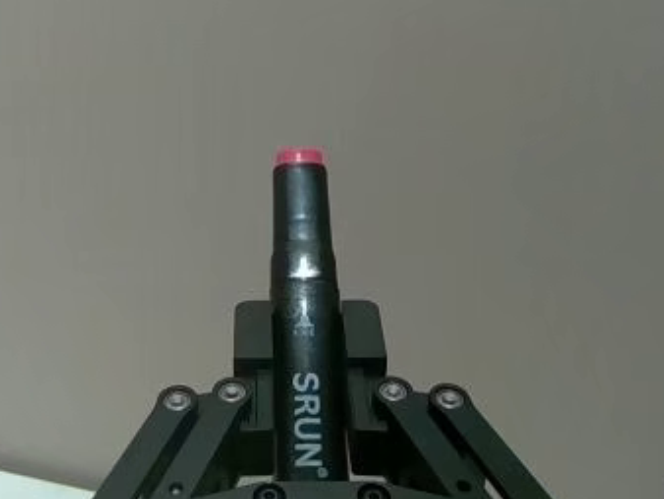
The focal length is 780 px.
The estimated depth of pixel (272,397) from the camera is 149mm.
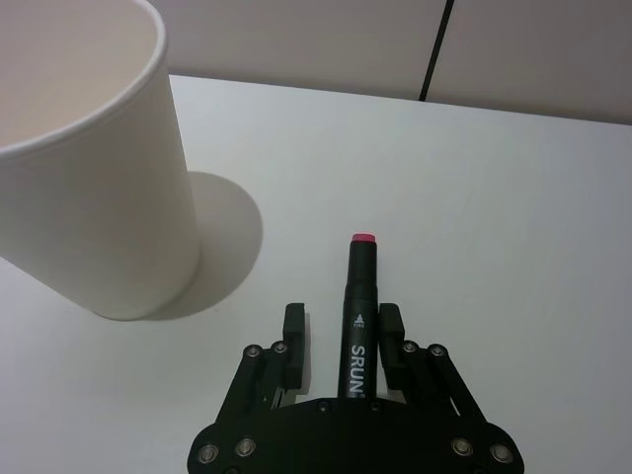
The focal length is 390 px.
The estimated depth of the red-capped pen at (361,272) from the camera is 182mm.
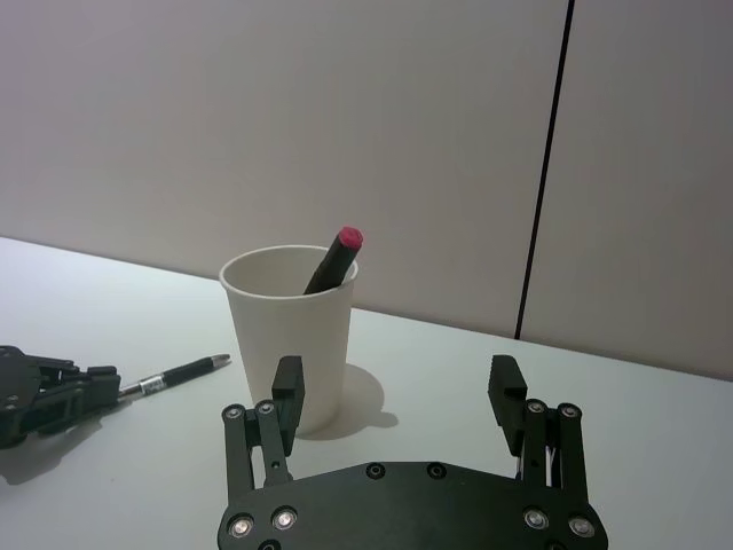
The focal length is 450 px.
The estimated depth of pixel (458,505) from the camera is 106mm.
